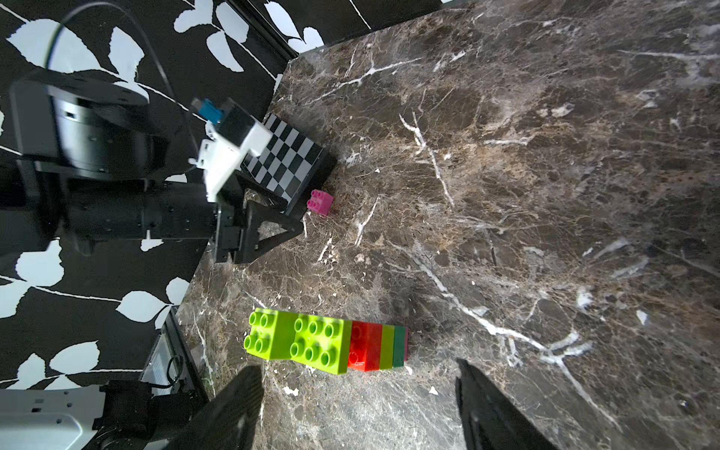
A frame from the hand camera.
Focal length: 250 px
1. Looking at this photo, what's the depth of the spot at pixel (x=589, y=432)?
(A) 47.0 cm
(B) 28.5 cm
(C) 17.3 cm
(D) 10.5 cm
(C) 17.3 cm
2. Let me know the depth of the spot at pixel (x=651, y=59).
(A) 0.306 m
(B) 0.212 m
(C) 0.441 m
(B) 0.212 m
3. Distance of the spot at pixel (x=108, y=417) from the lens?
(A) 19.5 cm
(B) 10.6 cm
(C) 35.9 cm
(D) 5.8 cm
(C) 35.9 cm
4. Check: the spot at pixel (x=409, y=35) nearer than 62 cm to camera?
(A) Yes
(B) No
(A) Yes
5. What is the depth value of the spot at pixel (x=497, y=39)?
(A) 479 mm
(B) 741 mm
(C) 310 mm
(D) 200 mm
(C) 310 mm
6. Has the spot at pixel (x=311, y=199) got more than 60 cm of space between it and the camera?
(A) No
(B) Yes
(A) No
